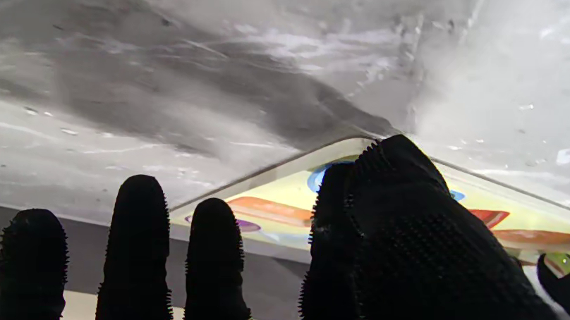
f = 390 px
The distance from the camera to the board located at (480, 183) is 144 millimeters.
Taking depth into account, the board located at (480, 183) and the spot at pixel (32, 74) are 143 millimeters apart.
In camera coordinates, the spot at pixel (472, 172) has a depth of 139 millimeters.
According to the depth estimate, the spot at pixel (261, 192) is 167 millimeters from the camera.
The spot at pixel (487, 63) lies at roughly 83 millimeters from the camera.
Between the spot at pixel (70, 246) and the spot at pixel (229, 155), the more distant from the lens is the spot at pixel (70, 246).
